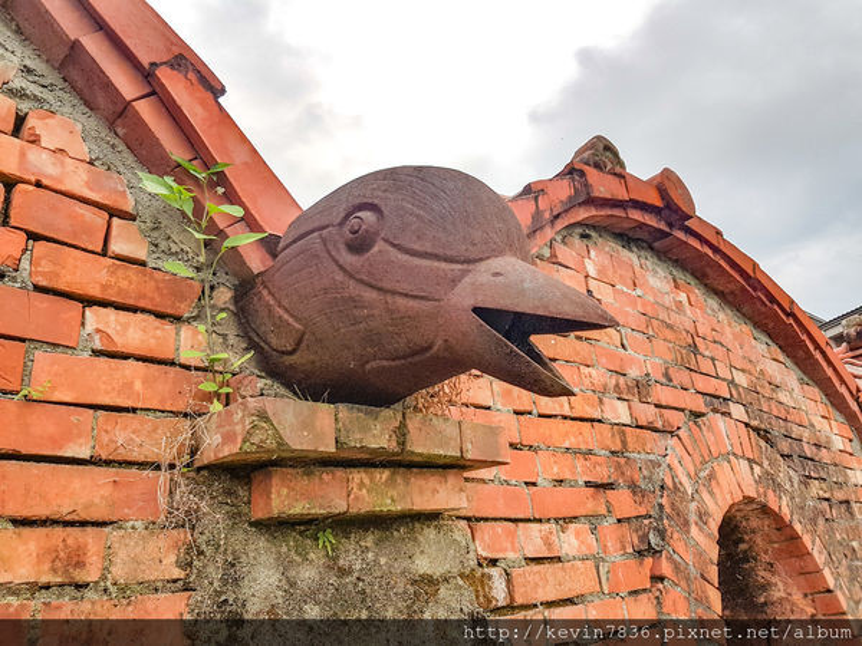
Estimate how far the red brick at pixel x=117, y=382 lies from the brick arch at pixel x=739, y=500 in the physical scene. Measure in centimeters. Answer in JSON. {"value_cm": 141.4}
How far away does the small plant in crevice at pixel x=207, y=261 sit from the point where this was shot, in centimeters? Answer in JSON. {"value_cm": 109.1}
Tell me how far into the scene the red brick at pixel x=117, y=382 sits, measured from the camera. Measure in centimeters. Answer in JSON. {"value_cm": 94.6}
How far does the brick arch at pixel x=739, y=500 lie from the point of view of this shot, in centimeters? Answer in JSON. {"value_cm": 182.8}
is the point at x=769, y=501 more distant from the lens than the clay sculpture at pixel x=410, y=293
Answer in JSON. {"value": true}
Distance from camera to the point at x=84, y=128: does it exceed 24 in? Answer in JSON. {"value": true}
